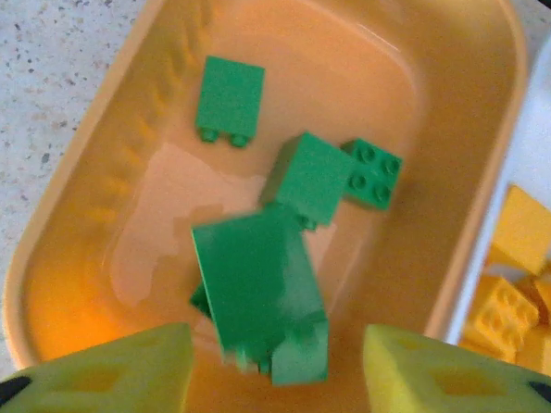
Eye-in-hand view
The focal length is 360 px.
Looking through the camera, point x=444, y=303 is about 6 inches away.
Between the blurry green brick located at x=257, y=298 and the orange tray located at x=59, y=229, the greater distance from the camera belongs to the blurry green brick.
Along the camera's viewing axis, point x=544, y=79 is 9 inches out.
